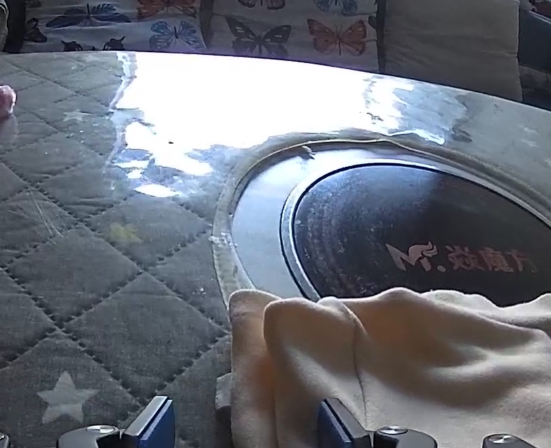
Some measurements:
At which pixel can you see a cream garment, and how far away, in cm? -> (x=482, y=388), 18.9 cm
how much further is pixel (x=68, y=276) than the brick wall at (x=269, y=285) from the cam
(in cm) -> No brick wall in view, so I can't say.
